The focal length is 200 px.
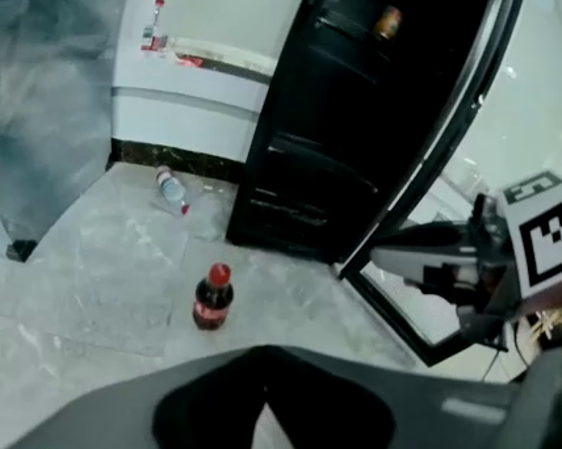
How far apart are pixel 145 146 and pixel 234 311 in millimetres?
716

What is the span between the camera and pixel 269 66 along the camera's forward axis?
59.1 centimetres

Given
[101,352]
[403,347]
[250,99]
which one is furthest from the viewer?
[250,99]

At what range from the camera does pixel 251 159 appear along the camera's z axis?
1.327 feet

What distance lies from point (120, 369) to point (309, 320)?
40.0 centimetres

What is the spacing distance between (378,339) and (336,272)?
23.2 cm

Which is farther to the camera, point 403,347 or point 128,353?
point 403,347

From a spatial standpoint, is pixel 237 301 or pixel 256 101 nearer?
pixel 237 301

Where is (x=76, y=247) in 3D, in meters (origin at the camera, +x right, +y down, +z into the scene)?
(-0.488, 0.043, 0.330)

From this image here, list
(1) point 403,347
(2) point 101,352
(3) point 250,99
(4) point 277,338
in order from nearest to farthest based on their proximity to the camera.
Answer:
(2) point 101,352 < (4) point 277,338 < (1) point 403,347 < (3) point 250,99

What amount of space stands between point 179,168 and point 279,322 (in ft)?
2.298

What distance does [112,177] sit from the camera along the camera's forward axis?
0.574m

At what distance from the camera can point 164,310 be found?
326mm

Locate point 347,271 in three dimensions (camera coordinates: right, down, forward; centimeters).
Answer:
(20.1, 13.7, 57.5)

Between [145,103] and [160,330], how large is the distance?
75.1 cm

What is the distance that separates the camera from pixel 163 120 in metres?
0.622

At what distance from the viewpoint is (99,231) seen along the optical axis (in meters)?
0.392

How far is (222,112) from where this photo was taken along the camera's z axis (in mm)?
660

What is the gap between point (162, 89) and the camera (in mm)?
559

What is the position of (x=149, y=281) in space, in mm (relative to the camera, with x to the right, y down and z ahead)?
(-284, 120, 358)

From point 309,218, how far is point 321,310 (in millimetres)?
305

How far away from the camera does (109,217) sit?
44.1 cm

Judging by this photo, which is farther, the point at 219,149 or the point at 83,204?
the point at 219,149
